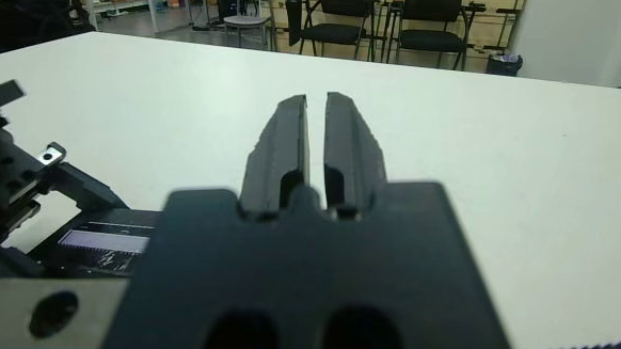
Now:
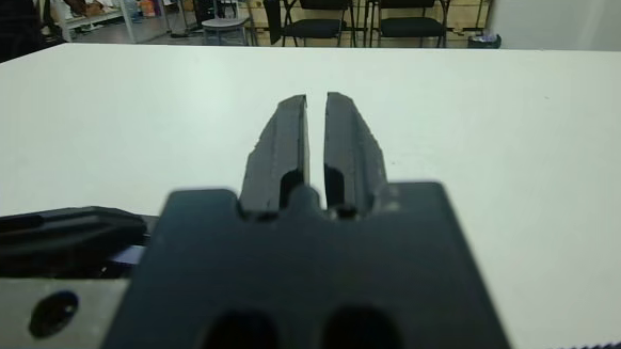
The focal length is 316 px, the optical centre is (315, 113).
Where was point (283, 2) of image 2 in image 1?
[305, 5]
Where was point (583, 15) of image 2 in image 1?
[608, 43]
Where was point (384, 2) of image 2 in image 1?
[406, 13]
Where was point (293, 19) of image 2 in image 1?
[314, 23]
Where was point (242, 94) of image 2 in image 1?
[257, 98]
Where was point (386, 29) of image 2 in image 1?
[406, 40]
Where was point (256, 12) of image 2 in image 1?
[278, 12]
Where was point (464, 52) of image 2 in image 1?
[482, 75]
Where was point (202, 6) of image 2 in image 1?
[225, 2]
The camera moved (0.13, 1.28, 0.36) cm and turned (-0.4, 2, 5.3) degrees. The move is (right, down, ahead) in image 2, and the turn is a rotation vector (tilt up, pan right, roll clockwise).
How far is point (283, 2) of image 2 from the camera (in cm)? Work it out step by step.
Match in image 1: (305, 5)
Lens distortion: small
With the camera's turn undone = (305, 5) rotated by (0.4, -2, -5.3) degrees = (284, 4)
Shift in y = 4 - 2 = 2 px, too small to triangulate
Depth by eye ≈ 281.9 cm
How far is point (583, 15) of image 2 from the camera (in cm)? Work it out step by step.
Match in image 1: (608, 43)
Lens distortion: small
With the camera's turn undone = (608, 43) rotated by (0.4, -2, -5.3) degrees = (581, 17)
Shift in x = 581 - 583 = -2 px, too small to triangulate
Depth by eye ≈ 227.1 cm
